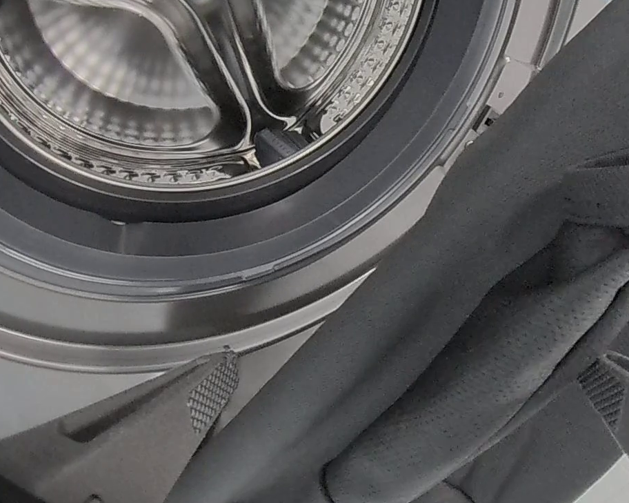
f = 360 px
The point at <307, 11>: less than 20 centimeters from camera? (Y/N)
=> N
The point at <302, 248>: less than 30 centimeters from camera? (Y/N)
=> Y
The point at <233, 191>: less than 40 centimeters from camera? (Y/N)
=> Y
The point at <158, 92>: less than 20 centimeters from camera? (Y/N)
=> N
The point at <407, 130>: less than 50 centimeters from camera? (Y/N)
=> Y
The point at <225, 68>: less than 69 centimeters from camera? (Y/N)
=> Y
